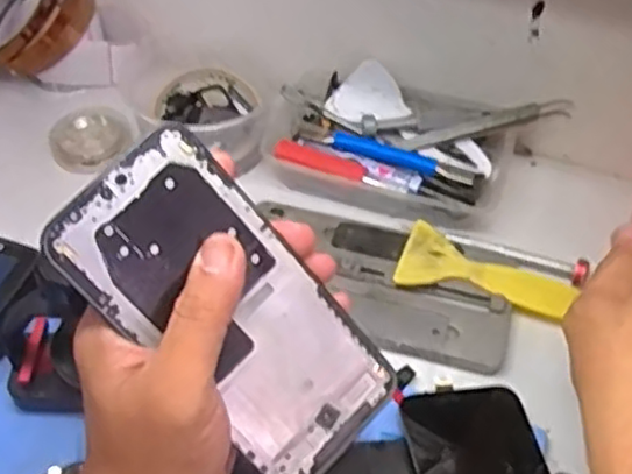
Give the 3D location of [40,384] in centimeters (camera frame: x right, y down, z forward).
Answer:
(-15.4, 8.3, 41.5)

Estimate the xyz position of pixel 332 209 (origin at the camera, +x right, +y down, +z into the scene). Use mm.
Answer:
(11, -20, 545)

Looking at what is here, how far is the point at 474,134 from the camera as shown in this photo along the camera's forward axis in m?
0.55

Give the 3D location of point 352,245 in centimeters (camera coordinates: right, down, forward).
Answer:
(2.4, 0.5, 50.2)

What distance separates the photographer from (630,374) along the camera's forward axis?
31.2 cm

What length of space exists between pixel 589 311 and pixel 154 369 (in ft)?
0.66

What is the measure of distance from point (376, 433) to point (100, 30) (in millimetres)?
403

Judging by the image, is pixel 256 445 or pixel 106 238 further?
pixel 256 445

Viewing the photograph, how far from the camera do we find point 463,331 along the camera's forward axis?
46.3 centimetres

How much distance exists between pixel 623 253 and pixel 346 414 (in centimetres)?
16.7

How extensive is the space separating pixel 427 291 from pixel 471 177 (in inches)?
4.00

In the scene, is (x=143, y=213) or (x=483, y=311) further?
(x=483, y=311)

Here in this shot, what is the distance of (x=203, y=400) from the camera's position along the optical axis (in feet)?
0.90

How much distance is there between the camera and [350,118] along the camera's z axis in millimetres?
569

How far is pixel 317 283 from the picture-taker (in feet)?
1.07

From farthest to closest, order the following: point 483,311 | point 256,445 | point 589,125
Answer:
point 589,125 > point 483,311 > point 256,445

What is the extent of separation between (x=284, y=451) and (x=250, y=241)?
0.09 meters

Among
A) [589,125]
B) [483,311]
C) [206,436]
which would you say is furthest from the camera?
[589,125]

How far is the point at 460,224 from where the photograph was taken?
0.53 metres

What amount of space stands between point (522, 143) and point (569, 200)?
0.06m

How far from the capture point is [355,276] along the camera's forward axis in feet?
1.59

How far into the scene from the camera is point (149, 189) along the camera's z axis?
29.4 cm

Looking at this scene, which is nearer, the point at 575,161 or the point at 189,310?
the point at 189,310
